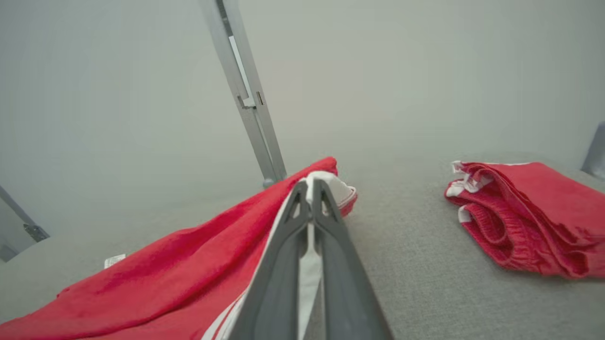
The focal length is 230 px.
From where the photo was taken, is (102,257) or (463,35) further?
(463,35)

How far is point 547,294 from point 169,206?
2.979 feet

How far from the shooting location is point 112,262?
33.5 centimetres

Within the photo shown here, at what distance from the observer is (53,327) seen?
0.714 feet

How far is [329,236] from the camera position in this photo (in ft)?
0.24

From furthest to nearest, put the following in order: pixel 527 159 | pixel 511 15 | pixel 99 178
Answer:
pixel 99 178 → pixel 511 15 → pixel 527 159

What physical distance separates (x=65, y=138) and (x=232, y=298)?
849mm

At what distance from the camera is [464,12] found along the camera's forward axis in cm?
51.2

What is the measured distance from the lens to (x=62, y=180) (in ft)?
2.52

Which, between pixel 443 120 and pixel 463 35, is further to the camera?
pixel 443 120

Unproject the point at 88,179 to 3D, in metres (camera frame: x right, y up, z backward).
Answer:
(-0.722, -0.037, -0.764)

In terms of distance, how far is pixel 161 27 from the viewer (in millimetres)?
544

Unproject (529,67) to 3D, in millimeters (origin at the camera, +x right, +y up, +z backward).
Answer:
(567, 254, -554)

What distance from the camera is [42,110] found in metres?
0.65

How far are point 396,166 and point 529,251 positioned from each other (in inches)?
9.09

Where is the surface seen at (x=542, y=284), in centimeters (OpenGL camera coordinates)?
(20.5, -9.9, -18.7)

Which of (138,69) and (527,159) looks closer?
(527,159)

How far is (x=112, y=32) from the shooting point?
55.0 centimetres

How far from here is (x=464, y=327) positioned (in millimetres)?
175

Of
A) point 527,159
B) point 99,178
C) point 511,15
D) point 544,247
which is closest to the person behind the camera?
point 544,247

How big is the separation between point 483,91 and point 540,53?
0.500 ft

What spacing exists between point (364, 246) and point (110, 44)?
744 millimetres

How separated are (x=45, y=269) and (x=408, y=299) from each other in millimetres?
550
